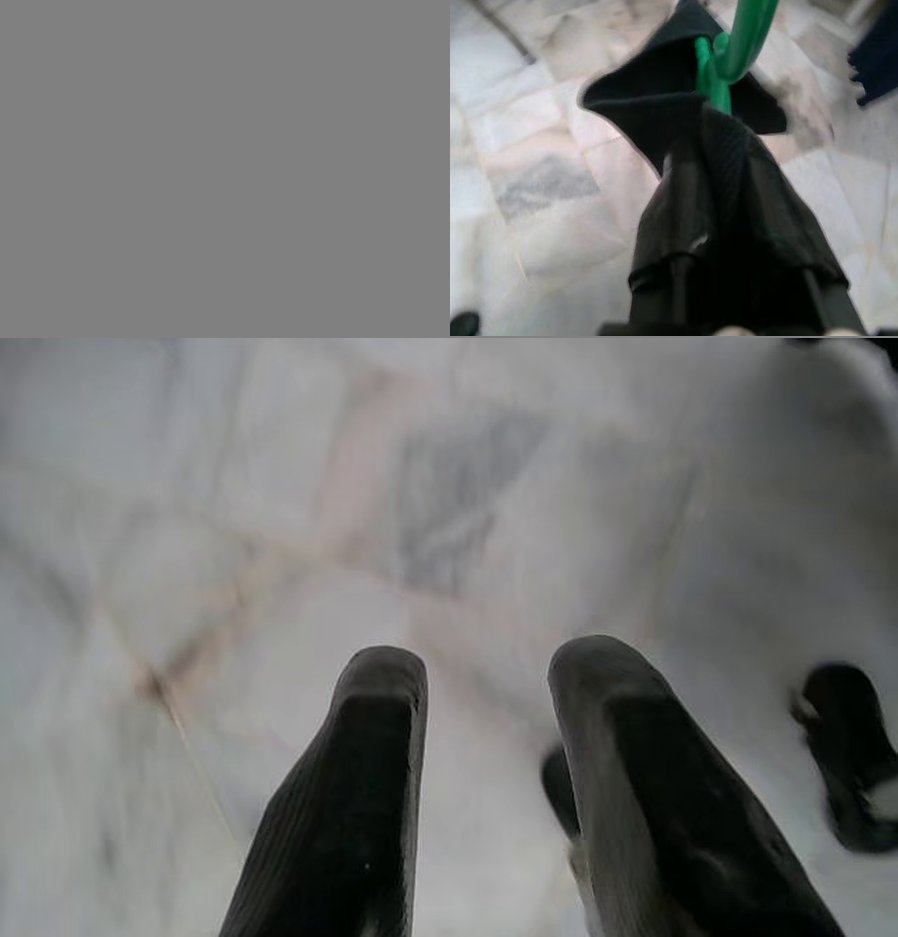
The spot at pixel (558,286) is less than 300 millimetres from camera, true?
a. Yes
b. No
b
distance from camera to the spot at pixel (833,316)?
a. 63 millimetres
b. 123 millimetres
a
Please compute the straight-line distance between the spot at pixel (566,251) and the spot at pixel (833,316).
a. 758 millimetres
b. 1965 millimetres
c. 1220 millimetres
a
